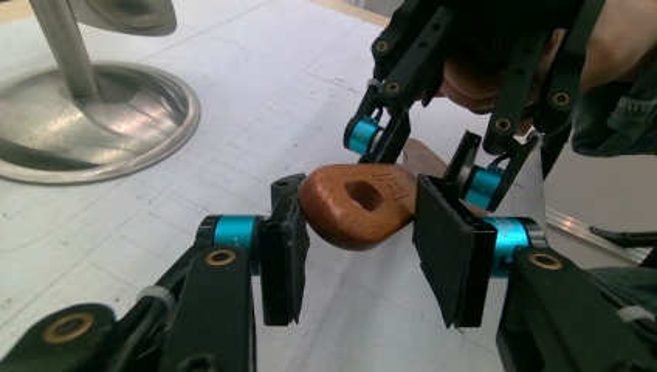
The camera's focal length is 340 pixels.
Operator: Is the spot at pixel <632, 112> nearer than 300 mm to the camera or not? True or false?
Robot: true
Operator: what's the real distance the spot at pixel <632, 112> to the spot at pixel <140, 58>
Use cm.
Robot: 39.1 cm
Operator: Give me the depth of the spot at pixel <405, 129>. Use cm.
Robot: 15.2 cm
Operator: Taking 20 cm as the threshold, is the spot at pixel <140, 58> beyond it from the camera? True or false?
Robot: true
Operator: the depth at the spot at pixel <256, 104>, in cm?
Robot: 29.4 cm
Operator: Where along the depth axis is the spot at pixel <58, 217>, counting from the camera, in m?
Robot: 0.187 m
